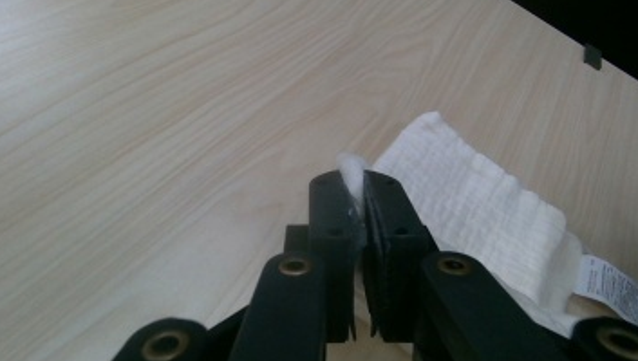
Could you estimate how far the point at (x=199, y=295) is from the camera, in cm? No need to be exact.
18 cm
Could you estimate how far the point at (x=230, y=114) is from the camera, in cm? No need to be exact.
25 cm
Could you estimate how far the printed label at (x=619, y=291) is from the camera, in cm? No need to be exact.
26 cm
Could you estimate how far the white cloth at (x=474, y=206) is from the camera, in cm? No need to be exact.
27 cm
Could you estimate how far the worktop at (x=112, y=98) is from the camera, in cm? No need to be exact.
23 cm
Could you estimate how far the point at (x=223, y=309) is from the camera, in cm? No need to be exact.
18 cm
